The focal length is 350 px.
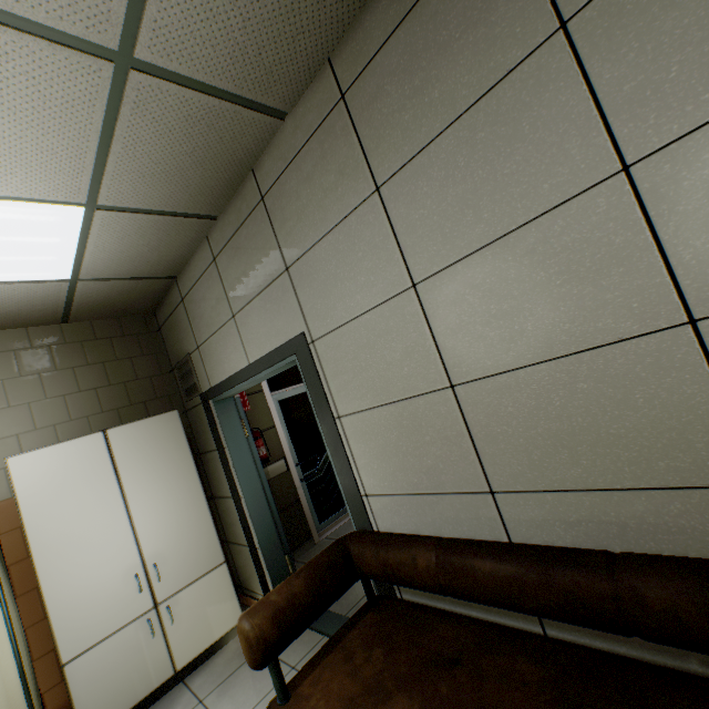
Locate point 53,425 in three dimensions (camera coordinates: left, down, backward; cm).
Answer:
(274, 65, -323)

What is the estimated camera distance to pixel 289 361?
2.41 meters

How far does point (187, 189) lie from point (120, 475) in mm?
2340

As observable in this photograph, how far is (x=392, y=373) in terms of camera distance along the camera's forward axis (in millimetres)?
1804

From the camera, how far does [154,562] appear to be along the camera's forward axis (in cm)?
293

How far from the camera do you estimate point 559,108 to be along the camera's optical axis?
1.13 meters

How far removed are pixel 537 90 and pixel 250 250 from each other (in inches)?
73.2

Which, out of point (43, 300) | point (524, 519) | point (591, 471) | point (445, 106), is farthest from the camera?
point (43, 300)

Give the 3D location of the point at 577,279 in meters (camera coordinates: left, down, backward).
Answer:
(-0.75, -0.25, -1.18)

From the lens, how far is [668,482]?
1.12m

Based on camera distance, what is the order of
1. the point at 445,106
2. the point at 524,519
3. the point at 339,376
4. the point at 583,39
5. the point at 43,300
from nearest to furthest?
the point at 583,39 < the point at 445,106 < the point at 524,519 < the point at 339,376 < the point at 43,300

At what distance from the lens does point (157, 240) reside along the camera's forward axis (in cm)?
268

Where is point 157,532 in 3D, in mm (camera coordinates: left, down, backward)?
(1664, 1505, -3000)

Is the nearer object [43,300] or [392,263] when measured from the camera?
[392,263]

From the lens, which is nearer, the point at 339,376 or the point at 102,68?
the point at 102,68

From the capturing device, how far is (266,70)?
1656mm

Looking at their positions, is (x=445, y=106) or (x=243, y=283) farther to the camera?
(x=243, y=283)

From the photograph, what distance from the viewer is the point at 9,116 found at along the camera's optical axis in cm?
146

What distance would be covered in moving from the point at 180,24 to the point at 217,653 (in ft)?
13.8

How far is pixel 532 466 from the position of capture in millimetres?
1407

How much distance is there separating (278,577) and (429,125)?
3686 millimetres

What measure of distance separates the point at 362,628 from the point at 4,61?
9.44 feet

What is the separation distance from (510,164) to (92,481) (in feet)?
11.5
